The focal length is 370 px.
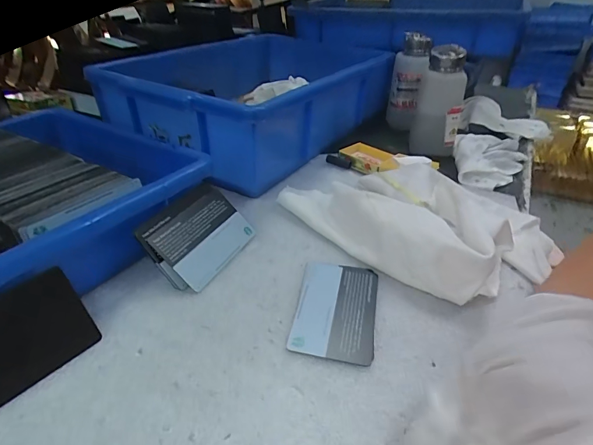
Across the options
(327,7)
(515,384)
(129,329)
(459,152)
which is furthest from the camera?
(327,7)

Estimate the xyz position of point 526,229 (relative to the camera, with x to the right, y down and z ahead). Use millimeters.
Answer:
(217, 6, 351)

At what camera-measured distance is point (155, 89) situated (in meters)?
0.35

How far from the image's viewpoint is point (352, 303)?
0.27 m

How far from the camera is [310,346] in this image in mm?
238

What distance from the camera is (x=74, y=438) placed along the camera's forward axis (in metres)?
0.19

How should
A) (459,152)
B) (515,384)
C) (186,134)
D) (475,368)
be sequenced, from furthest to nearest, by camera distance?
(459,152)
(186,134)
(475,368)
(515,384)

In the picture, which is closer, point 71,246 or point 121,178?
point 71,246

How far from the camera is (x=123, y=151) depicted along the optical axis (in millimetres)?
380

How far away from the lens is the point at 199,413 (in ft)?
0.66

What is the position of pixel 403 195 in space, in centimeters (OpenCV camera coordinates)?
(9.6, -2.4, 33.4)

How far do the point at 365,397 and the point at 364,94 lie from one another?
41.6 cm

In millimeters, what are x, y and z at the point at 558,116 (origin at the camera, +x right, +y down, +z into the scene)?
(1565, -634, 2228)

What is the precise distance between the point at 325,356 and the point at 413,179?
0.635ft

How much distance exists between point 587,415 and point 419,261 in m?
0.14

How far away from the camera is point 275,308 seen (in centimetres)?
26.4

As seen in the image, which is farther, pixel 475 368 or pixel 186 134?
pixel 186 134

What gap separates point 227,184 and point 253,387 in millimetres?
223

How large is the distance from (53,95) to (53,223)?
1.079 ft

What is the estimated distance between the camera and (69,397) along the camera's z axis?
0.683ft

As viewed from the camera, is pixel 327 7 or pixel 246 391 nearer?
pixel 246 391

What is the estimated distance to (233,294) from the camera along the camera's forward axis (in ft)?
0.91

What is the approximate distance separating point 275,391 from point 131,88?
312 mm
